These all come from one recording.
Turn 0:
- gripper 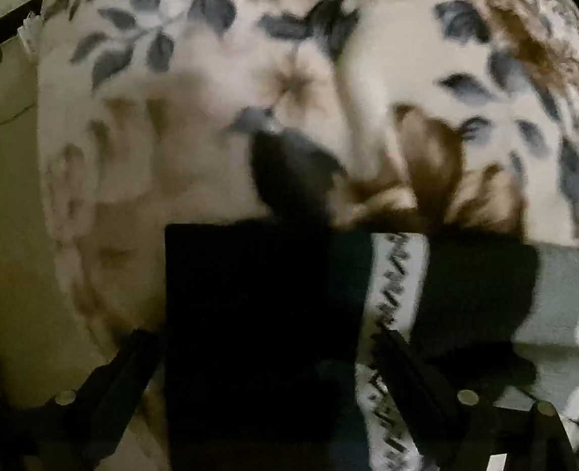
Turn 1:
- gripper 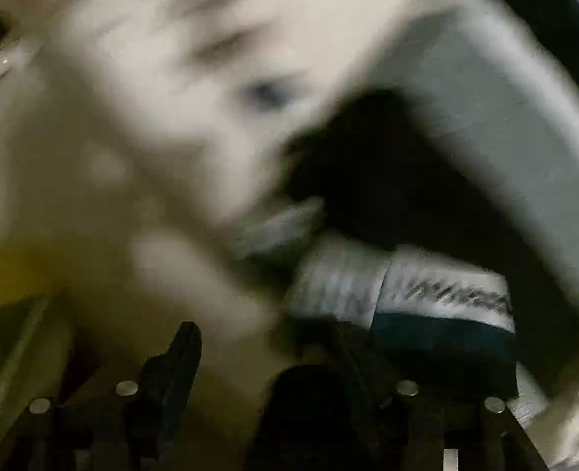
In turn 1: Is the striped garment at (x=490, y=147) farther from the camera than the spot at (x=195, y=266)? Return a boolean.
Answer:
False
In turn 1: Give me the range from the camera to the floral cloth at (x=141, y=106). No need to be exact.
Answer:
14 cm
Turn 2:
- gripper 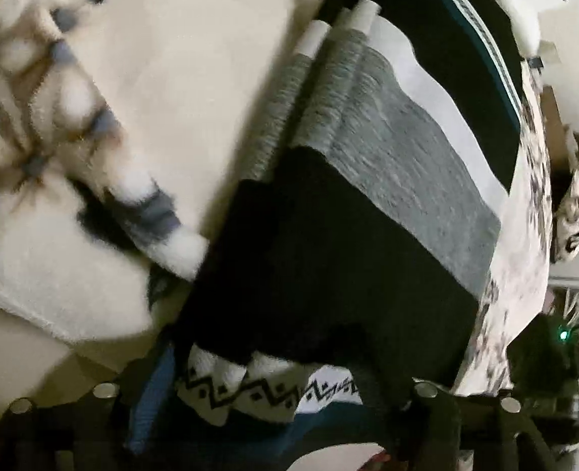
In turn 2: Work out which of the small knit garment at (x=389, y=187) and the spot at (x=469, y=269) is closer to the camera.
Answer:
The small knit garment at (x=389, y=187)
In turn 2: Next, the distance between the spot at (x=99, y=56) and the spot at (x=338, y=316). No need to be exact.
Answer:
13 cm
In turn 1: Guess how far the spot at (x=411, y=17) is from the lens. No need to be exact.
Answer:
12 cm
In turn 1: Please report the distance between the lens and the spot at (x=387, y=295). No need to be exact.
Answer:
13 cm
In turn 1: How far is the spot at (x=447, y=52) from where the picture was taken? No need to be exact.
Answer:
11 cm
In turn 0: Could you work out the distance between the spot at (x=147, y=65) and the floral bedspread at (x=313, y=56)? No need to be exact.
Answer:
6 cm
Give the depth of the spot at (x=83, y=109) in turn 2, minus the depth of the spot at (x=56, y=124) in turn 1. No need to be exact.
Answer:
-8 cm
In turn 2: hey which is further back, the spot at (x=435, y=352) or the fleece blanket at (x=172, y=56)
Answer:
The spot at (x=435, y=352)
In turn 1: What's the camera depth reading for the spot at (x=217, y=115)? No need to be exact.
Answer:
14 cm
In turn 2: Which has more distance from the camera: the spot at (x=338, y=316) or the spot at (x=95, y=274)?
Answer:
The spot at (x=338, y=316)
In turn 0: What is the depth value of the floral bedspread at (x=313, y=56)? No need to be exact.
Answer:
11 cm
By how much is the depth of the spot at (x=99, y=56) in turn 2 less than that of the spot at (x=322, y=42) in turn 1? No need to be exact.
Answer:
5 cm
